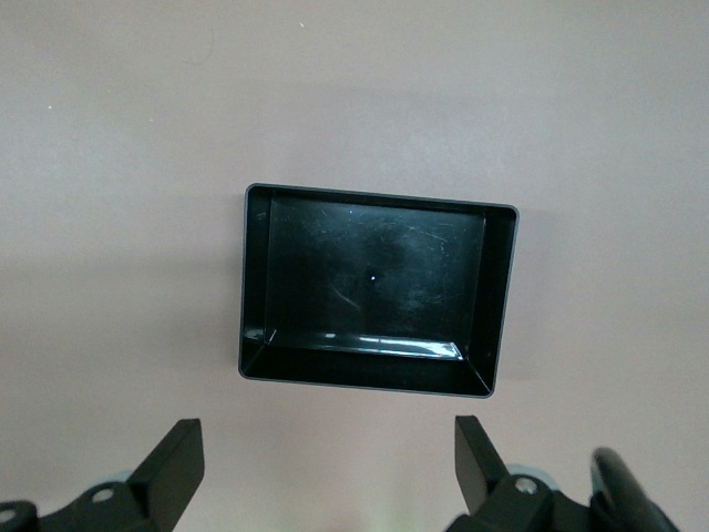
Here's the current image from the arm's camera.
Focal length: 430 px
1. Looking at this photo, what's the depth of the box at column 374, row 290?
About 61.4 cm
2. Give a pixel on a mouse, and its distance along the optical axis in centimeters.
Mouse not visible
